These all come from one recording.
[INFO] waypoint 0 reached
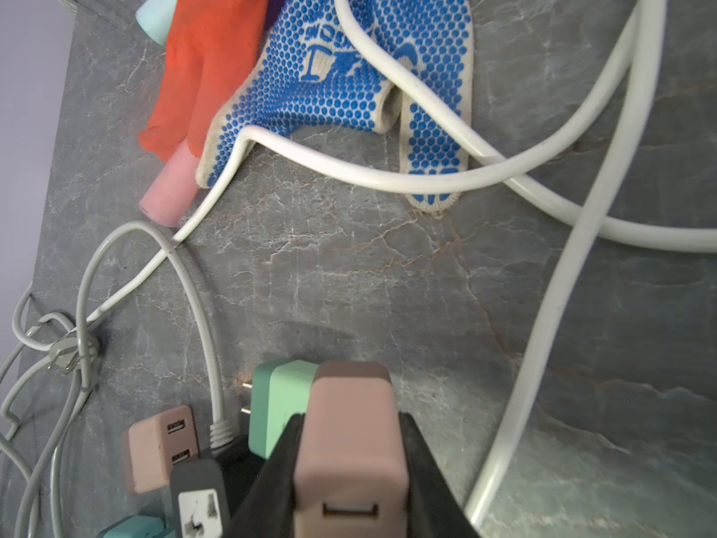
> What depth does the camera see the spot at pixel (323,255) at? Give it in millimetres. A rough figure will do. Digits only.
171
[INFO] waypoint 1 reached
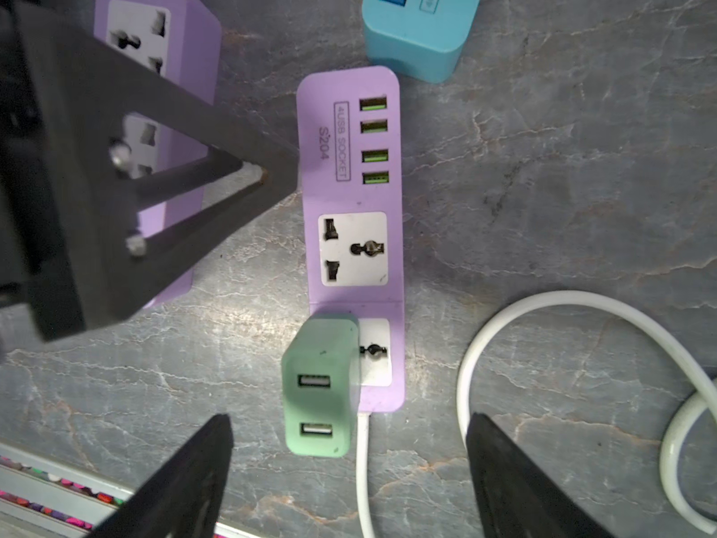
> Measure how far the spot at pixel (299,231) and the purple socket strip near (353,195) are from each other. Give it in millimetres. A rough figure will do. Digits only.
51
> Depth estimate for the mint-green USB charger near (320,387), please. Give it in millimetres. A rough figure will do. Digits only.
113
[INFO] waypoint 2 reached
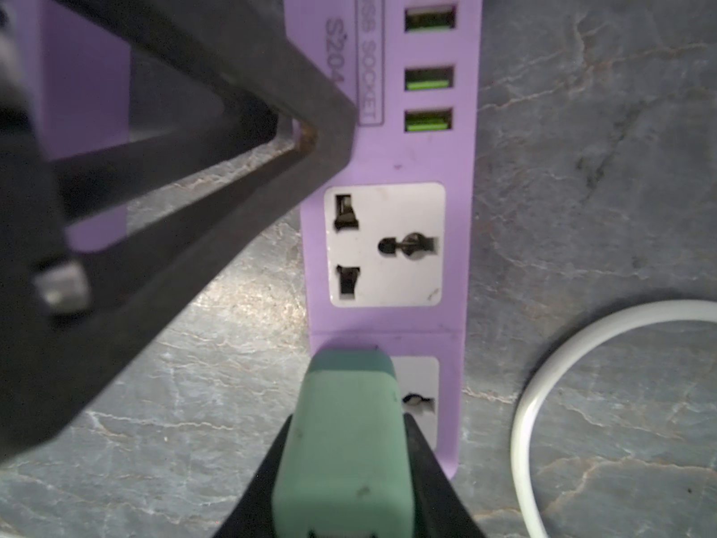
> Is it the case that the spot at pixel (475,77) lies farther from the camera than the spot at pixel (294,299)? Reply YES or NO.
NO
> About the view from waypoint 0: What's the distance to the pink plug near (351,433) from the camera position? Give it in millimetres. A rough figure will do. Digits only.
74
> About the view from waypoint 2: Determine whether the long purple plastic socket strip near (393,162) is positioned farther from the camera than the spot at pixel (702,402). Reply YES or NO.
NO
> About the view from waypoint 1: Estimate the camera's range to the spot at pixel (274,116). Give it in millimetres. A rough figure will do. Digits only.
172
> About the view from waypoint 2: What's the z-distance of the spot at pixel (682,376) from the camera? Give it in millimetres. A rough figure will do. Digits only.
129
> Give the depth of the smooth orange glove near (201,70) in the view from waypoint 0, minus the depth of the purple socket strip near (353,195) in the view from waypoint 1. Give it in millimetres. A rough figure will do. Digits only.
32
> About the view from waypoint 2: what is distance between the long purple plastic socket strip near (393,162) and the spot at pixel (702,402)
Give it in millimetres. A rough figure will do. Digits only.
162
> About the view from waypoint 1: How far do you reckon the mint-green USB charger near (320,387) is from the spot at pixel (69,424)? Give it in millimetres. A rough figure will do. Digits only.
238
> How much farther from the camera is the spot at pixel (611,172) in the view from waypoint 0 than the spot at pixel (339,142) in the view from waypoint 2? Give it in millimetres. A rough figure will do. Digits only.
27
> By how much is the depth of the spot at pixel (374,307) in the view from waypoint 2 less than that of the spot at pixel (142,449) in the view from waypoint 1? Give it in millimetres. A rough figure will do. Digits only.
125
